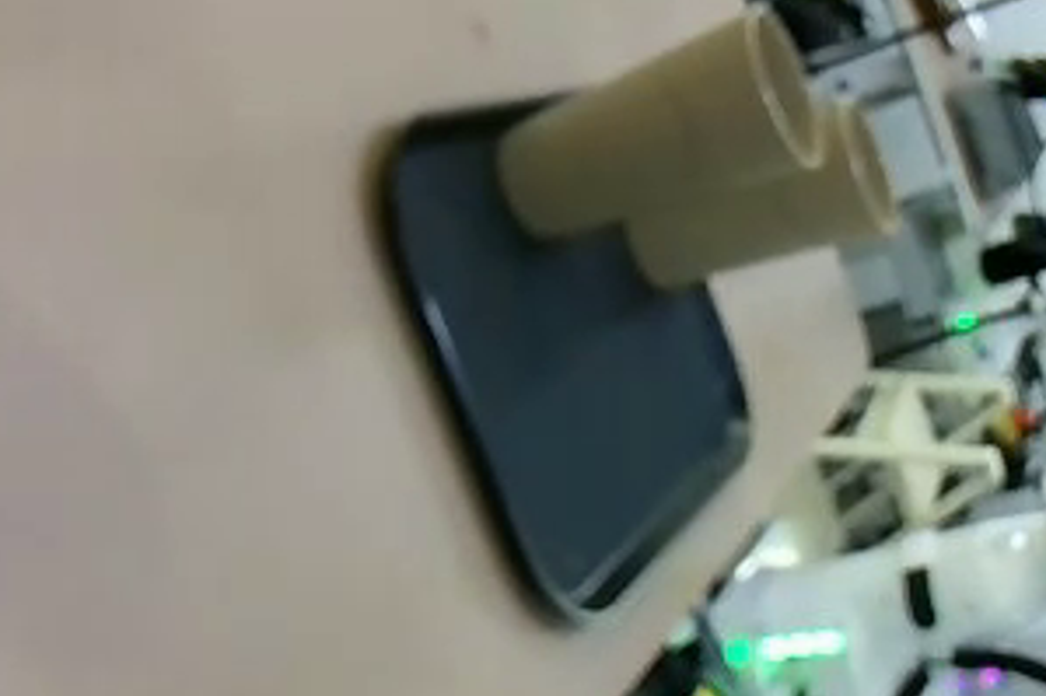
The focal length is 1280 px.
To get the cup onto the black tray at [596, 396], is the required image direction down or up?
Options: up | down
down
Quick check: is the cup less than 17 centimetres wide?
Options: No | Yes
Yes
